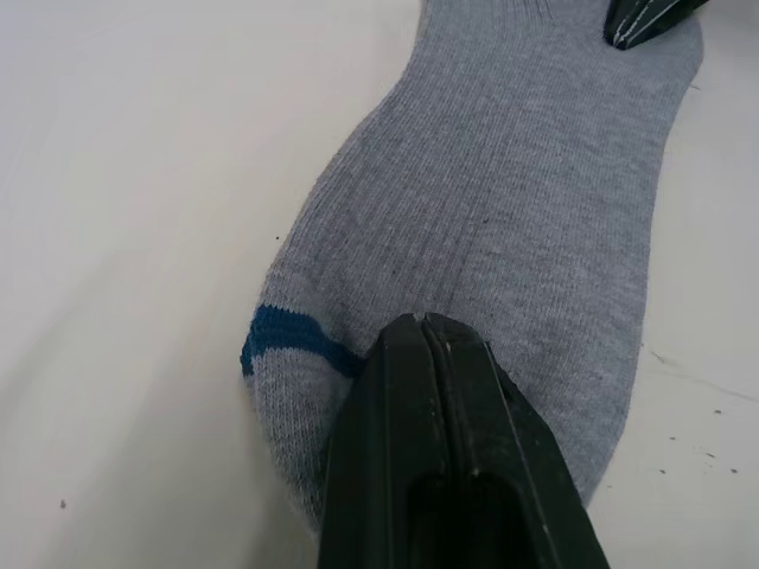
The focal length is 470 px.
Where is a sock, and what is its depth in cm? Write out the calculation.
Location: (486, 202)
Edge pixels: (292, 230), (644, 303)
Span in pixels = √((644 - 292)² + (303 - 230)²) = 359 px
Actual span ≈ 7.8 cm
Distance from the camera = focal length · actual span / span in pixels = 470 · 7.8 / 359 = 10.2 cm
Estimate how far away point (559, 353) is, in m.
0.09
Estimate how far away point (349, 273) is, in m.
0.10
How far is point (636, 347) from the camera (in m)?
0.10
